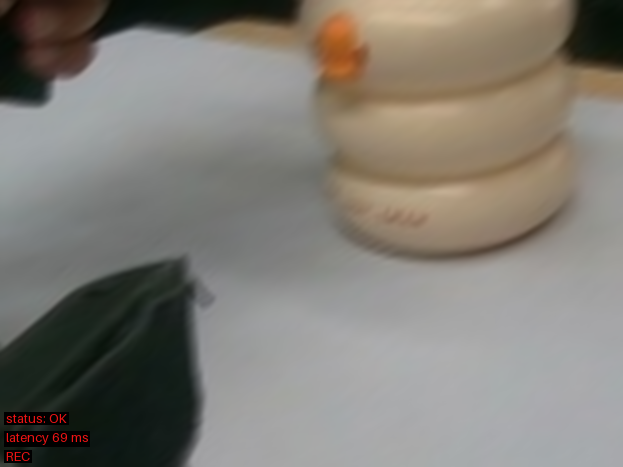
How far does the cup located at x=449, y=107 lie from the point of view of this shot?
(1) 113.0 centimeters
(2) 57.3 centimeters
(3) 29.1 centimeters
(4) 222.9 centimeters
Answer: (3) 29.1 centimeters
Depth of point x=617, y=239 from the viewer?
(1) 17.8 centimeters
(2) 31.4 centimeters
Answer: (2) 31.4 centimeters
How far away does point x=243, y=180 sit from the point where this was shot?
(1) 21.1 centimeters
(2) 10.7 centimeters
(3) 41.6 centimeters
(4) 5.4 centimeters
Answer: (3) 41.6 centimeters
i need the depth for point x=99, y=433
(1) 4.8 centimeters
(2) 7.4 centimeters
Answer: (2) 7.4 centimeters
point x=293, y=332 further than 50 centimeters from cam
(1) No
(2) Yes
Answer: (1) No
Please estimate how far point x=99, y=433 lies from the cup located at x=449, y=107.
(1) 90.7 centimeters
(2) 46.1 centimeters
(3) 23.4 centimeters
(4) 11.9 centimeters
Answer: (3) 23.4 centimeters
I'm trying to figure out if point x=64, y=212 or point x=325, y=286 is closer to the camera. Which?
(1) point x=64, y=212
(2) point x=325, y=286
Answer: (2) point x=325, y=286
